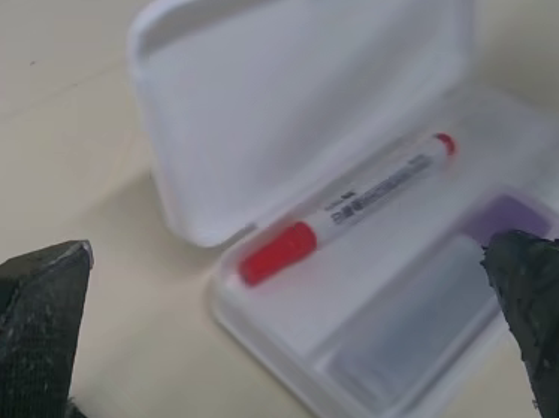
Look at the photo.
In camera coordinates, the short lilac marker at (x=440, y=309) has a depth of 22.9 cm.
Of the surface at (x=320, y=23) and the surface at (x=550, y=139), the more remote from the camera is the surface at (x=550, y=139).
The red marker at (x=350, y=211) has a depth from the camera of 25.8 cm.
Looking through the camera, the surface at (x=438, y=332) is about 22.2 cm away.
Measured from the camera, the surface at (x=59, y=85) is 29.9 cm away.
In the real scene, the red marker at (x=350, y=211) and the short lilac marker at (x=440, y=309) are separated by 5.6 cm, point to point.
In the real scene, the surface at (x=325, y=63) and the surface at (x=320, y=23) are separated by 1.9 cm, point to point.
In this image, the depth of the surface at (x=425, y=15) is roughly 28.8 cm.
